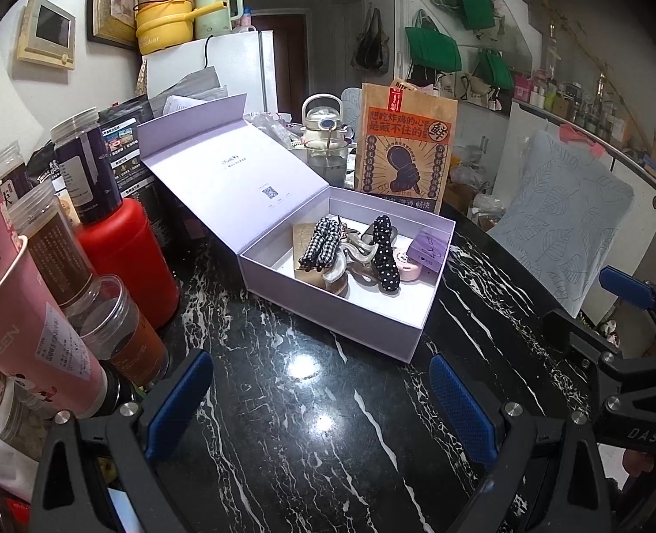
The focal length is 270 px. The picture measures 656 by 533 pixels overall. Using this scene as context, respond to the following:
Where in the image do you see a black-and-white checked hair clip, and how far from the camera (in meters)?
[322,243], 0.324 meters

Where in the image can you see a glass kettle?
[323,134]

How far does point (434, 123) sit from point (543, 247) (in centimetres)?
64.6

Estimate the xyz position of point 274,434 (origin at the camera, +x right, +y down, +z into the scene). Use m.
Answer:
(-0.047, 0.151, 0.208)

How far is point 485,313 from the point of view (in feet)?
1.017

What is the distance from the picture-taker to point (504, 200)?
4.950 feet

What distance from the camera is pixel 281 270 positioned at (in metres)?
0.369

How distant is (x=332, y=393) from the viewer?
241mm

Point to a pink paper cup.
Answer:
[15, 310]

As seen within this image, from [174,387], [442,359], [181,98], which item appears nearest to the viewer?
[174,387]

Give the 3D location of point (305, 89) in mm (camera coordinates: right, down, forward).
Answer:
(-303, -2534, 3273)

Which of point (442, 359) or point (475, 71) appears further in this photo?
point (475, 71)

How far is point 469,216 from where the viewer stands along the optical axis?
5.235 feet

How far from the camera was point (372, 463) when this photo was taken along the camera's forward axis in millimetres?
187

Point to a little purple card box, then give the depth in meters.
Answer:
(427,248), 0.347 meters

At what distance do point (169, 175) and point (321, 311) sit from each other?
10.72 inches

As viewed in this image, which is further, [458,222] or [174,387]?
[458,222]

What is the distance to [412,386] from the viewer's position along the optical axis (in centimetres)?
24.4

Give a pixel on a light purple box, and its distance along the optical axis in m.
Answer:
[378, 328], 0.255 m

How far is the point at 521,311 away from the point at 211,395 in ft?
1.329

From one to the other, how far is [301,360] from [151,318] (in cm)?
18.8

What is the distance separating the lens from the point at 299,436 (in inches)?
8.16

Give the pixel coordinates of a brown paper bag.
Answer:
(405, 152)
